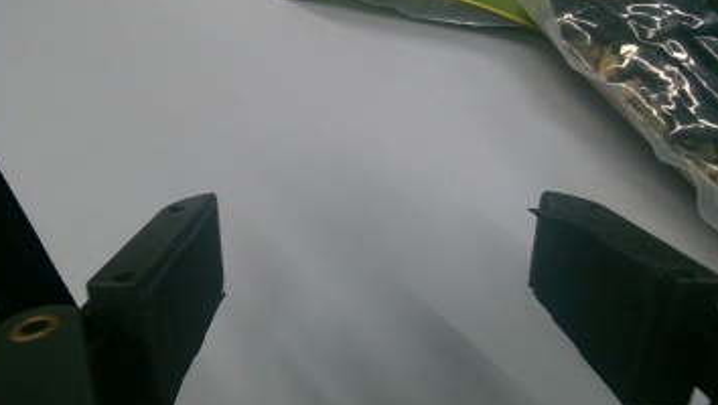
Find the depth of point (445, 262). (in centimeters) 13.8
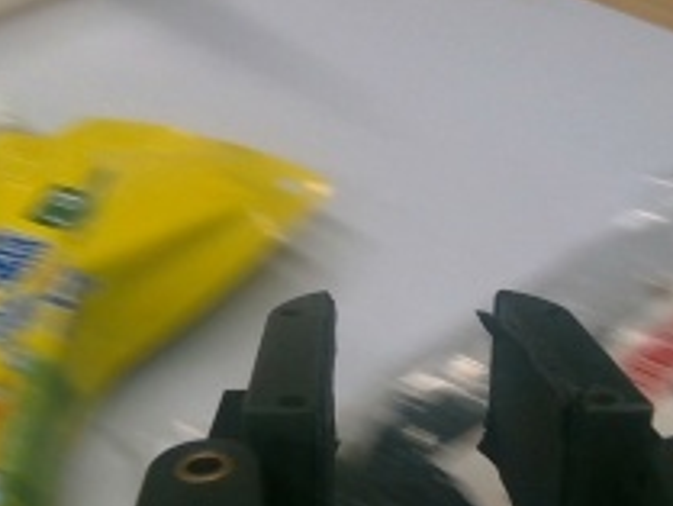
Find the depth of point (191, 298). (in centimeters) 20.3
